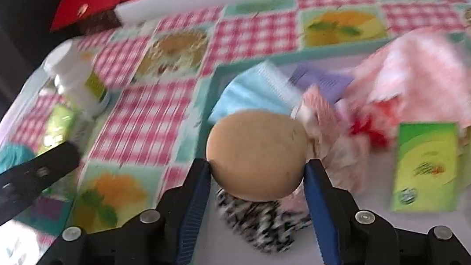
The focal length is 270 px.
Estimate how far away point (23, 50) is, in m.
0.594
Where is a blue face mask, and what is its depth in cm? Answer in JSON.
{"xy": [262, 87], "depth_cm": 24.2}
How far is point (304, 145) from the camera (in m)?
0.123
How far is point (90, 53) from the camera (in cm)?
47.0
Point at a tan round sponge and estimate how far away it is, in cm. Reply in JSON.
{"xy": [255, 150], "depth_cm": 11.5}
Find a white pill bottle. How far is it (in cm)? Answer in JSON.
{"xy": [76, 81], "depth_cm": 29.6}
